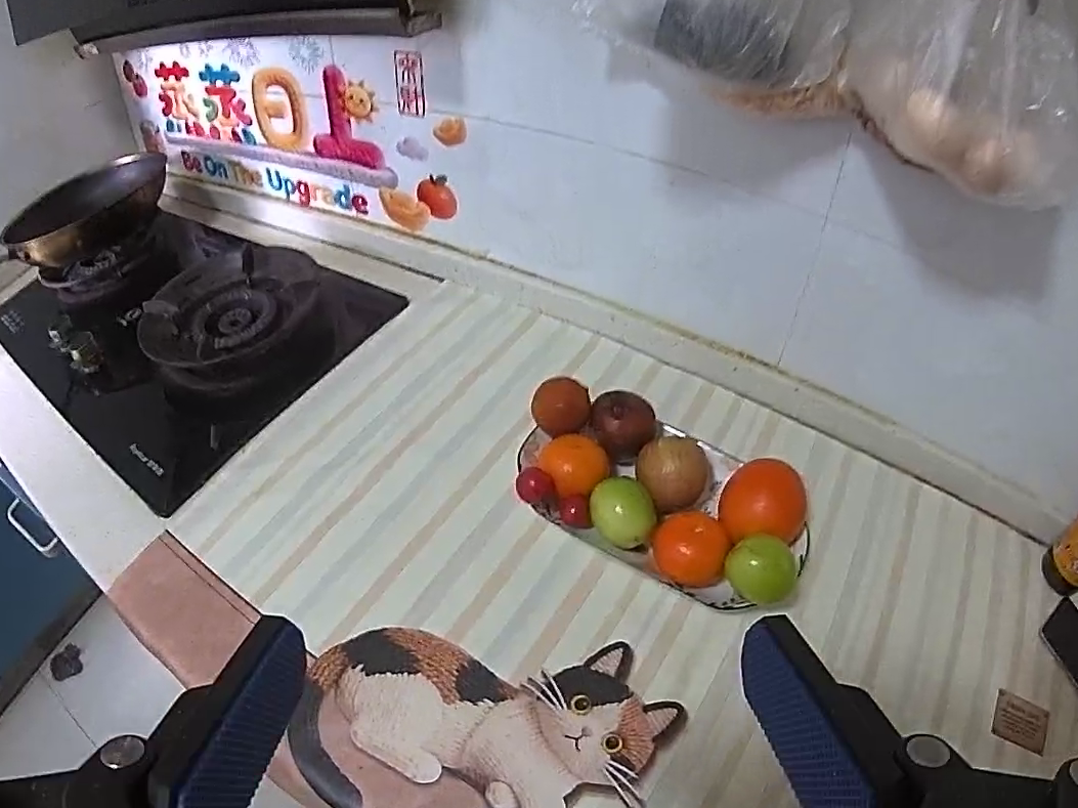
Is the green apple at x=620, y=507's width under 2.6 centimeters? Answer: No.
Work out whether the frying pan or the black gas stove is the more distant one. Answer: frying pan
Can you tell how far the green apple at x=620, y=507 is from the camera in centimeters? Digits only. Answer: 50.7
